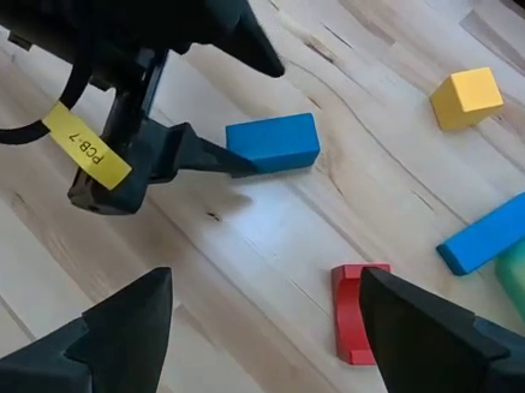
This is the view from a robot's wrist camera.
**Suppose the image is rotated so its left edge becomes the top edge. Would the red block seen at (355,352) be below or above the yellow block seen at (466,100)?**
above

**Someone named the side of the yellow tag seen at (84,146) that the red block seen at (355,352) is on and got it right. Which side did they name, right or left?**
right

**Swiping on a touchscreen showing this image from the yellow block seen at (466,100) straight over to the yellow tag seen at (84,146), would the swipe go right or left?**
left

